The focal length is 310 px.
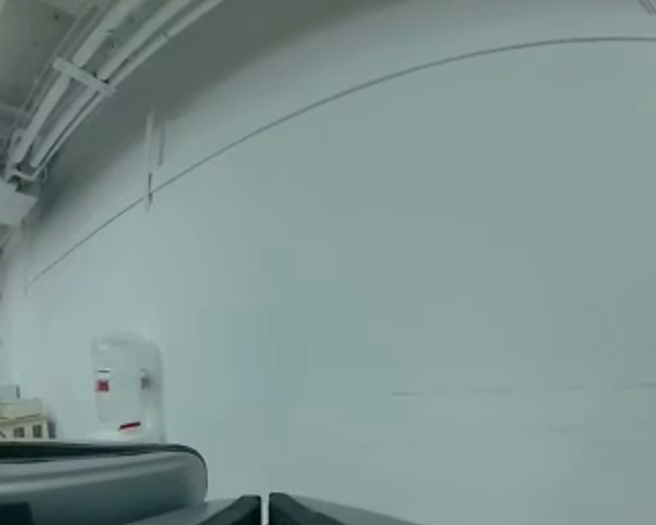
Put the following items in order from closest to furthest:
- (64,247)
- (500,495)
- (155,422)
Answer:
(500,495) → (155,422) → (64,247)

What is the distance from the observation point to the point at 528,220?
0.815m

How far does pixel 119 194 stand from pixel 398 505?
2203 mm

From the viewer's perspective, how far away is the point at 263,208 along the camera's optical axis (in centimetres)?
119.3

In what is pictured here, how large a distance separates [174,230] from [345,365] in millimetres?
1056

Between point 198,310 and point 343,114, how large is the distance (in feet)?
3.131

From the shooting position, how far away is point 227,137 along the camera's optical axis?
138.0 cm

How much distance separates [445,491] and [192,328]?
3.701ft

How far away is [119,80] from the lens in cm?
142.7

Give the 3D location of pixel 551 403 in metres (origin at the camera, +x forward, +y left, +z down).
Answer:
(0.675, -0.588, 0.320)

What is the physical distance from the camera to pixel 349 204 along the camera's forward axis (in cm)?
104.4

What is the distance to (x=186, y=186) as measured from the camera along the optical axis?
4.723 feet

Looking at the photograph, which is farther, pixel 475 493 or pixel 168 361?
pixel 168 361

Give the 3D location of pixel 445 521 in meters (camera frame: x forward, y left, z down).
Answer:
(0.673, -0.373, 0.699)

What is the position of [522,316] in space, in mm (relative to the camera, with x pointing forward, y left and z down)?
(764, -511, 116)

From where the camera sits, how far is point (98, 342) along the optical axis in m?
1.140

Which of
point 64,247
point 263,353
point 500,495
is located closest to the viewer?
point 500,495

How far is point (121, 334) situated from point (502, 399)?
150.0 centimetres

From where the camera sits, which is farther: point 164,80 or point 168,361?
point 164,80

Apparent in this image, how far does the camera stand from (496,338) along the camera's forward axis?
77.6 centimetres

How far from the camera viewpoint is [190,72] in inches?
65.99

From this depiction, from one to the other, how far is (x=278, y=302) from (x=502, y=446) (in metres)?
0.822
